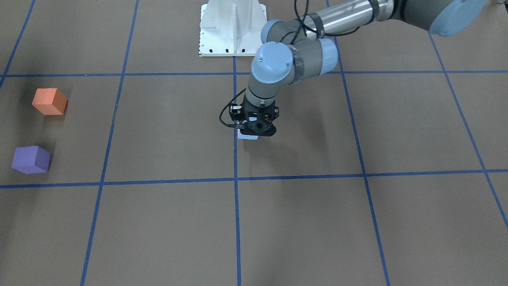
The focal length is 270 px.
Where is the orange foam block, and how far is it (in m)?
(48, 101), 0.844 m
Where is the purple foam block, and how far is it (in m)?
(30, 159), 0.765 m
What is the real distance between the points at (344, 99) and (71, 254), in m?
0.954
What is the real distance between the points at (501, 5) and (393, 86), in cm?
69.9
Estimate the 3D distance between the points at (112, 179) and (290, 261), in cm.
56.7
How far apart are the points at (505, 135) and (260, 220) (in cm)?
89.7
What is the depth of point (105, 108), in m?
0.917
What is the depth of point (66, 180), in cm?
80.7
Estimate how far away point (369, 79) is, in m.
1.017
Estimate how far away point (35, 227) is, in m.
0.752
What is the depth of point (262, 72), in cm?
53.5
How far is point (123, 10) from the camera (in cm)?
109.6
